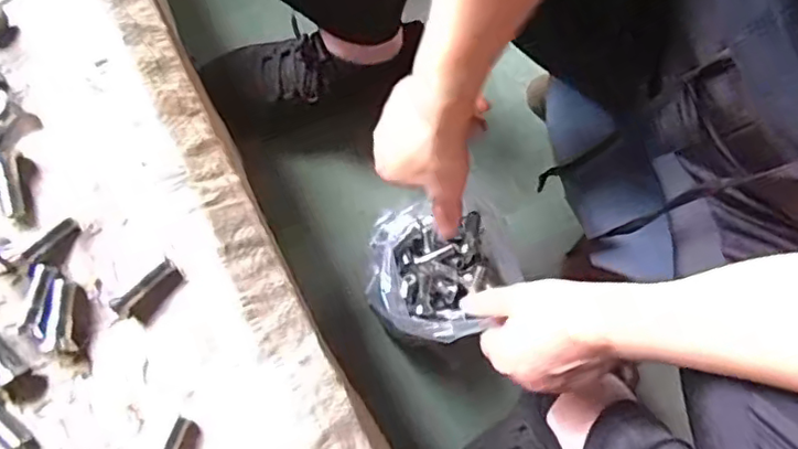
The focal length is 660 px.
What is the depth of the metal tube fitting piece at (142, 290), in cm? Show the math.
Opposite edges: (118, 318), (179, 270)
Actual span ≈ 4.0 cm
Span in pixels = √((179 − 118)² + (318 − 270)²) = 78 px
Distance from the camera = focal length × actual span / span in pixels = 660 × 4.0 / 78 = 33.8 cm
